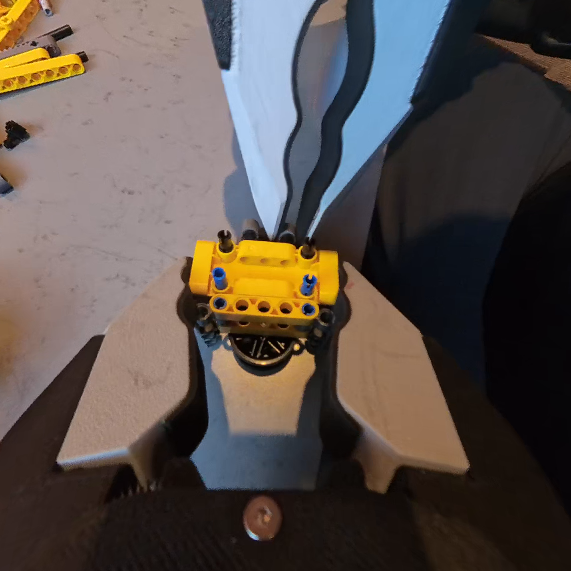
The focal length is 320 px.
Say which is more distant from the camera: the dark gear located at [262, 349] or the pale worktop located at [115, 167]. -> The pale worktop
Say the depth of the short grey pegs located at [286, 231]. Measure in cm. -> 13.7cm
Between the small yellow block assembly located at [264, 277] and the point at [329, 392], which is further from where the shot was taken? -> The small yellow block assembly located at [264, 277]
